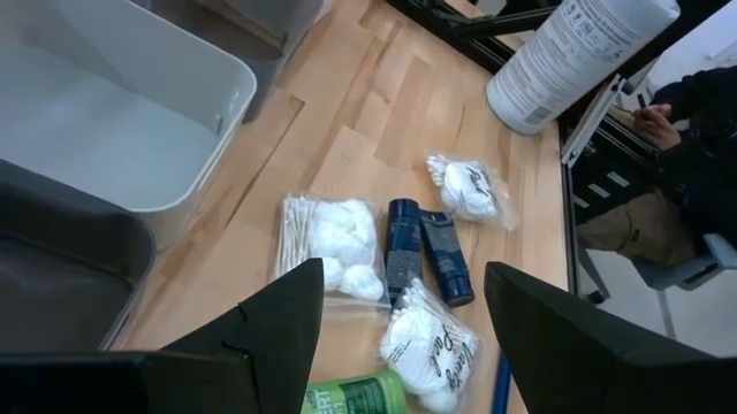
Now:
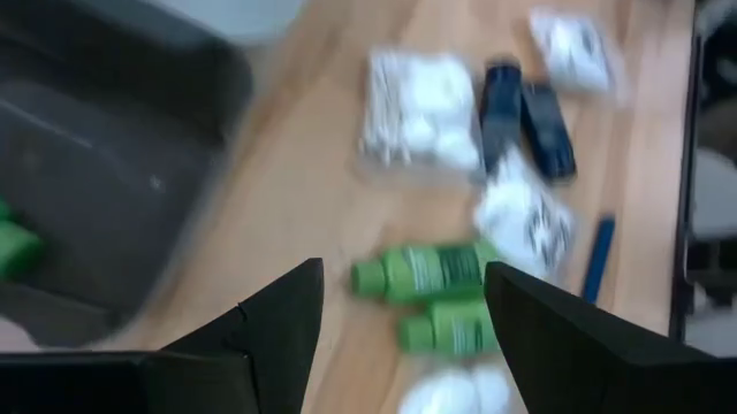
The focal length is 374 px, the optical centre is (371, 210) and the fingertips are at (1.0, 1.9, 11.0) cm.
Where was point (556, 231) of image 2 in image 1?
[459, 352]
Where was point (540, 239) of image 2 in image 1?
[444, 364]
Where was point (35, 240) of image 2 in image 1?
out of view
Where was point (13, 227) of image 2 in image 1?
out of view
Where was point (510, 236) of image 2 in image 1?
[414, 365]
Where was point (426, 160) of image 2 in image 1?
[334, 297]
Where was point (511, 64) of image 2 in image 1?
[411, 199]
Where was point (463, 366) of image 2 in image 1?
out of view
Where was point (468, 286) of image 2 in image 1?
out of view
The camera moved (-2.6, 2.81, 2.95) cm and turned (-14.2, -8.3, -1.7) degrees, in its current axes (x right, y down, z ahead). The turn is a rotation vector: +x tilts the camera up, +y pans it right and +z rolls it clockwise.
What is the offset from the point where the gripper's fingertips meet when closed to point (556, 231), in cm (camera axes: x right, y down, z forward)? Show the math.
In image 1: (459, 352)
Lens distortion: small
With the camera's turn undone = (459, 352) rotated by (14.2, 8.3, 1.7) degrees = (508, 260)
Disparity in x = 508 - 556 = -48 px
Pixels from centre = 508 - 371 = 137 px
Depth = (focal length · move right - pixels from centre · move ahead) / disparity = (374 · (-2.6) - 137 · 2.95) / (-48) = (-972.4 - 404.15) / (-48) = -1376.55 / (-48) = 28.7 cm
Right of the camera = (x - centre x) · depth / focal length = (556 - 371) · 28.7 / 374 = 14.2 cm
Down from the camera = (y - centre y) · depth / focal length = (231 - 210) · 28.7 / 374 = 1.6 cm
From the fingertips = (right, down, depth) - fingertips = (14.2, 1.6, 28.7) - (1.0, 1.9, 11.0) = (13.2, -0.3, 17.7) cm
Between the fingers? no
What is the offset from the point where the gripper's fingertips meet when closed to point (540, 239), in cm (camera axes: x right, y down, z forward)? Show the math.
In image 1: (444, 364)
Lens distortion: small
With the camera's turn undone = (444, 364) rotated by (14.2, 8.3, 1.7) degrees = (492, 270)
Disparity in x = 492 - 540 = -48 px
Pixels from centre = 492 - 371 = 121 px
Depth = (focal length · move right - pixels from centre · move ahead) / disparity = (374 · (-2.6) - 121 · 2.95) / (-48) = (-972.4 - 356.95) / (-48) = -1329.35 / (-48) = 27.7 cm
Right of the camera = (x - centre x) · depth / focal length = (540 - 371) · 27.7 / 374 = 12.5 cm
Down from the camera = (y - centre y) · depth / focal length = (239 - 210) · 27.7 / 374 = 2.1 cm
From the fingertips = (right, down, depth) - fingertips = (12.5, 2.1, 27.7) - (1.0, 1.9, 11.0) = (11.5, 0.2, 16.7) cm
Between the fingers? no
